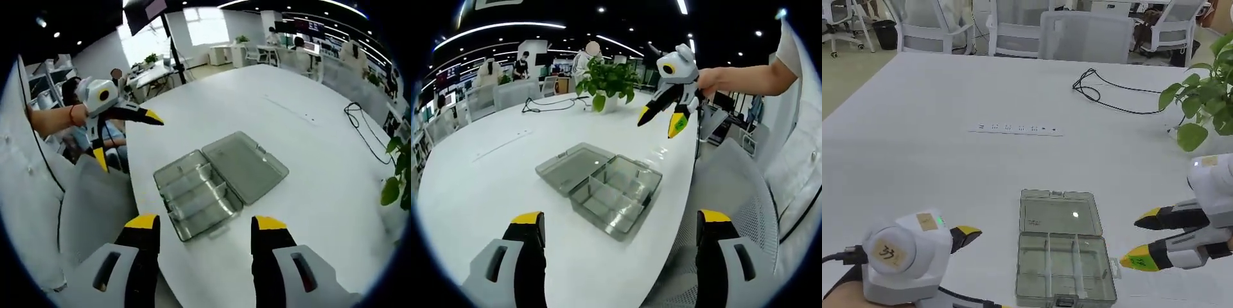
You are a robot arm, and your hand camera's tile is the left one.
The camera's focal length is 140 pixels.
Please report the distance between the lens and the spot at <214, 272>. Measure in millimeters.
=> Seen from the camera, the spot at <214, 272> lies at a depth of 167 mm.
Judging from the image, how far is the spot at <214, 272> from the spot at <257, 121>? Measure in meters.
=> A straight line from the spot at <214, 272> to the spot at <257, 121> would be 0.41 m long.
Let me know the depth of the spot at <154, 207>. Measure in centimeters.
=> Measured from the camera, the spot at <154, 207> is 27 cm away.
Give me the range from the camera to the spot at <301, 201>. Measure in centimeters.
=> The camera sees the spot at <301, 201> at a depth of 21 cm.
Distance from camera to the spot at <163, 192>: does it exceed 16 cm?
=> yes
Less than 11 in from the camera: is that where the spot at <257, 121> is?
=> no
